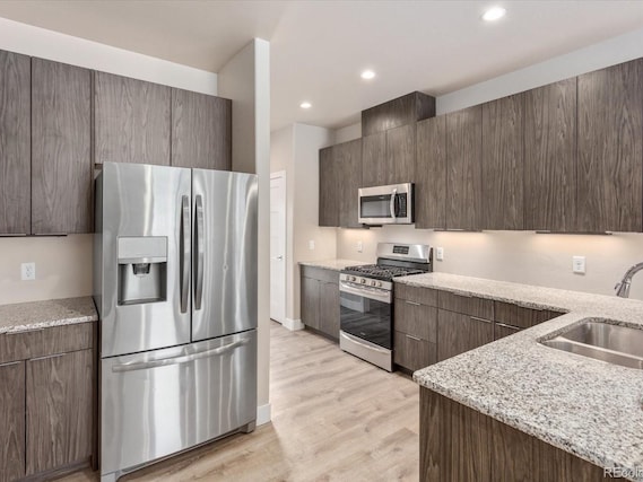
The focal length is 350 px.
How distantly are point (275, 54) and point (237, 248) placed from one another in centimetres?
163

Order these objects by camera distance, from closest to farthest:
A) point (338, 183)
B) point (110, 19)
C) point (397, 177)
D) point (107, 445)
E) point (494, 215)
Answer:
point (107, 445)
point (110, 19)
point (494, 215)
point (397, 177)
point (338, 183)

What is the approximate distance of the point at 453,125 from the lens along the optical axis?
322 cm

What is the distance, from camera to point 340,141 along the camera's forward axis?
5.10m

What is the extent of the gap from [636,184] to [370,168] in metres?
2.36

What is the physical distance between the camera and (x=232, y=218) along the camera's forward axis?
91.6 inches

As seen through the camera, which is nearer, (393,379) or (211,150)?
(211,150)

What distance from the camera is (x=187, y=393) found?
2150mm

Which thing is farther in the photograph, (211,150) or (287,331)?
(287,331)

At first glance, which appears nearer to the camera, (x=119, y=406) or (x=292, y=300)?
(x=119, y=406)

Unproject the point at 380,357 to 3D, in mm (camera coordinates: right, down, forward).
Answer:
(588, 1168, 3570)

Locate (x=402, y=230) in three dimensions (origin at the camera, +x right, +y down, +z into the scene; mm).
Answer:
(945, -119, 4143)

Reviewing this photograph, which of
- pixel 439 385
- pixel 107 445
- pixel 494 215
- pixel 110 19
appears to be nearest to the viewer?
pixel 439 385

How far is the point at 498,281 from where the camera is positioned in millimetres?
3244

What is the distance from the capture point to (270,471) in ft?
6.88

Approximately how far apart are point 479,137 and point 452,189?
1.60 feet

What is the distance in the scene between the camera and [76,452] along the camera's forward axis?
199 cm

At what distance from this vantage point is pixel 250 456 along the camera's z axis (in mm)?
2233

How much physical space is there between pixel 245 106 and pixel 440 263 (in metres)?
2.48

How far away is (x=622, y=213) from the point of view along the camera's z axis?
229 cm

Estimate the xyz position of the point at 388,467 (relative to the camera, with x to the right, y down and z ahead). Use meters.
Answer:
(0.40, 1.36, 2.14)

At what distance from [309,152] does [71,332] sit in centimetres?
359

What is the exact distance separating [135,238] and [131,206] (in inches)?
7.3
